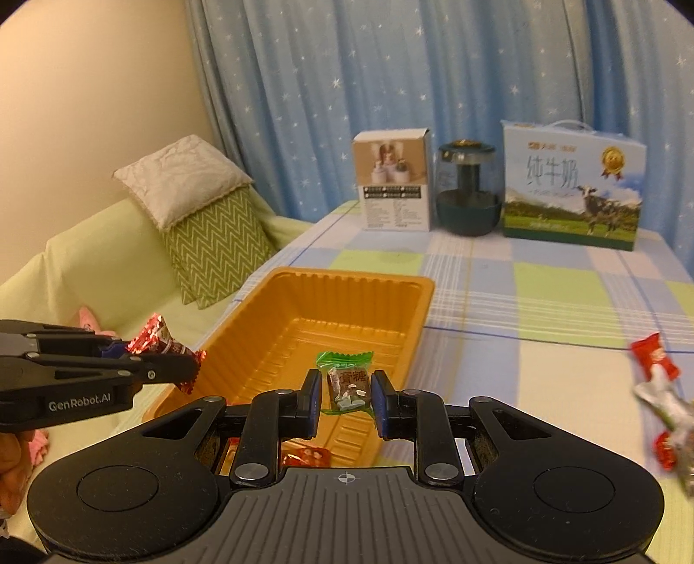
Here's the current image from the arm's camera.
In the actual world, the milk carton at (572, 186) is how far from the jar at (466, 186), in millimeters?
The milk carton at (572, 186) and the jar at (466, 186) are 196 mm apart.

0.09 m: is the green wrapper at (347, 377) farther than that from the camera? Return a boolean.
true

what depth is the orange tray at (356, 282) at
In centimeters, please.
From the viewpoint of this photo, the orange tray at (356, 282) is 38.5 cm away.

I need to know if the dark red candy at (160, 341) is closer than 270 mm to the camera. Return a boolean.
true

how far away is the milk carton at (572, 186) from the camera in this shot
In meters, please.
Seen from the camera, the milk carton at (572, 186) lies at a depth of 0.427 m.

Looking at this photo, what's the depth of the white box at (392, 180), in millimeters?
The white box at (392, 180) appears at a camera distance of 563 mm.

